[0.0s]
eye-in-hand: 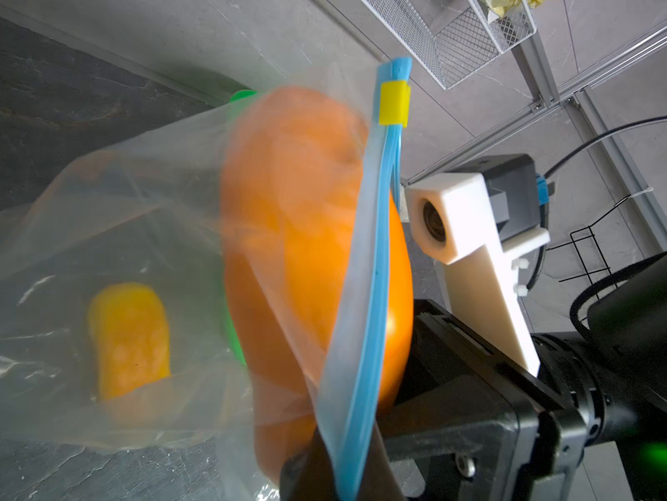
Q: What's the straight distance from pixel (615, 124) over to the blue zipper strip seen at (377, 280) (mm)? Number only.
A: 864
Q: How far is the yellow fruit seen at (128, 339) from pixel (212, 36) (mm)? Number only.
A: 400
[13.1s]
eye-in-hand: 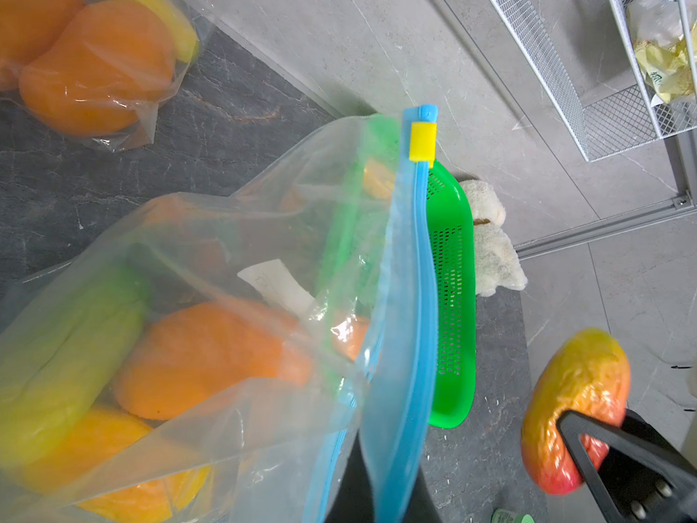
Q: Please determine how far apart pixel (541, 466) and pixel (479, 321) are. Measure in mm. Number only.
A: 469
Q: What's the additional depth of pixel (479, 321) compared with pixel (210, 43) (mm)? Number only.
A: 250
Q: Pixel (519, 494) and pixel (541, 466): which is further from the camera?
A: pixel (519, 494)
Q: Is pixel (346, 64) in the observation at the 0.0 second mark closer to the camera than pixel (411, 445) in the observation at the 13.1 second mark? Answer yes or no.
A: No
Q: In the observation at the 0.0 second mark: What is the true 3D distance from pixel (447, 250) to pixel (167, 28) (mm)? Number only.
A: 487
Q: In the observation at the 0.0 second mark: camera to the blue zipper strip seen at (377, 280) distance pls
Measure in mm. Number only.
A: 78
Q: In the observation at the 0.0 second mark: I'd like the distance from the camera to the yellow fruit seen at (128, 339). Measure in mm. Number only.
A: 237
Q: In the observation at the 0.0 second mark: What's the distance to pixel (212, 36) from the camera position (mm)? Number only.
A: 407
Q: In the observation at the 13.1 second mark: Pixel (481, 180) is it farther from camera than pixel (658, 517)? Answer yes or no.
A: Yes
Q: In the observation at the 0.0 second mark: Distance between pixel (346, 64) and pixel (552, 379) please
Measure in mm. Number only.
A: 528
